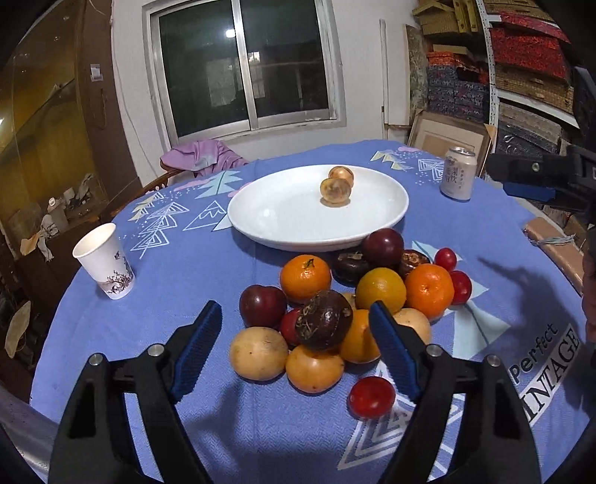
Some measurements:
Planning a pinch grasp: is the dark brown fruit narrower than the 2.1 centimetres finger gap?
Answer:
no
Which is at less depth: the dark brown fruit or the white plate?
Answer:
the dark brown fruit
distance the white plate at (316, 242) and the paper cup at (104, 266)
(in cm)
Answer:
25.2 centimetres
